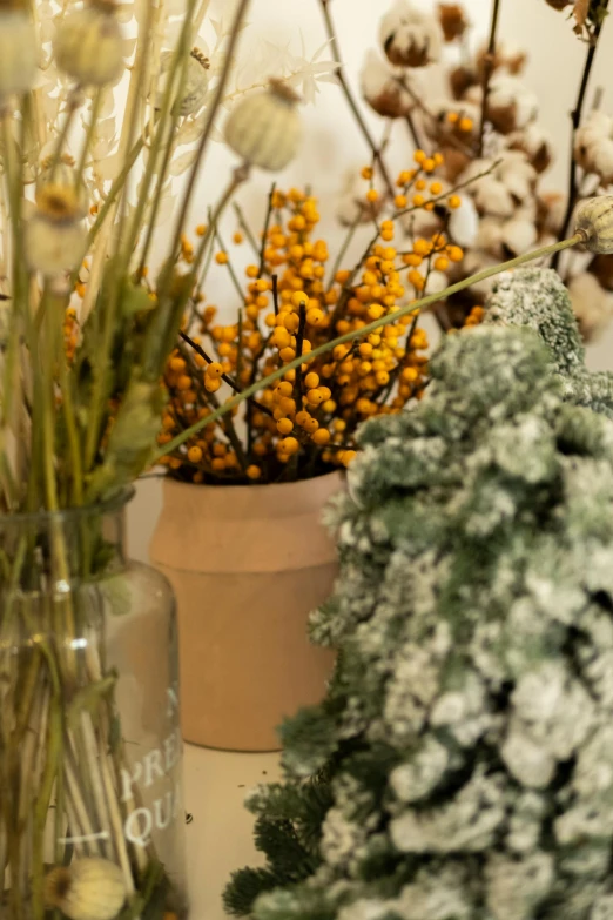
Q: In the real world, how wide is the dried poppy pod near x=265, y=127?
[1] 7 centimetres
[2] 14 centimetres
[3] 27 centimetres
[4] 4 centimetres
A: [4] 4 centimetres
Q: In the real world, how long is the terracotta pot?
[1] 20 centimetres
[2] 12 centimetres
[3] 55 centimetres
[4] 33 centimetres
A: [1] 20 centimetres
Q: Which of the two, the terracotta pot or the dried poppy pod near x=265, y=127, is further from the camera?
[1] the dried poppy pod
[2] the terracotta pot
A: [2] the terracotta pot
